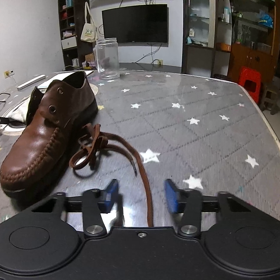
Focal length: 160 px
**Question:** The flat brown shoelace at pixel 107,148 and pixel 271,94: which one is nearer to the camera?
**Answer:** The flat brown shoelace at pixel 107,148.

**Question:** Does the brown leather shoe at pixel 49,133 sit beyond the 10 inches mark from the camera?
**Answer:** Nope.

**Question:** In terms of distance from the camera, by what margin does pixel 111,108 exceed pixel 72,91? (Unit: inches) No need to be exact.
**Answer:** Approx. 4 inches.

**Question:** Less than 4 inches from the camera: is that where pixel 177,140 is?
**Answer:** Nope.

**Question:** What's the depth to pixel 76,147? (Unit: inches) No need to be exact.
**Answer:** Approx. 9 inches.

